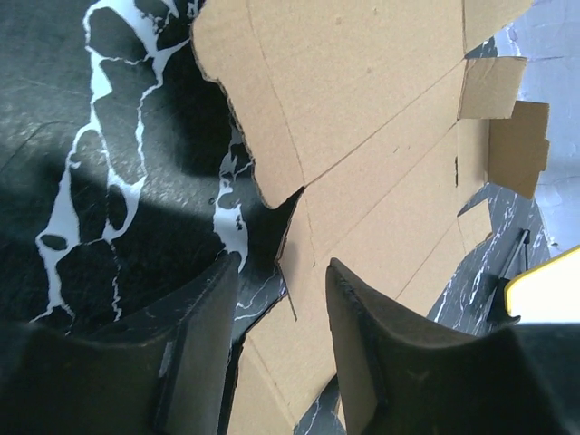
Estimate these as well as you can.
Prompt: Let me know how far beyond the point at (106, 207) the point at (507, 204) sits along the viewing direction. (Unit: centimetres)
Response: 33.5 centimeters.

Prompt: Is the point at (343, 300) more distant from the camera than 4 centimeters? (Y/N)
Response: Y.

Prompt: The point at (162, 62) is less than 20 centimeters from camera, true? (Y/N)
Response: Y.

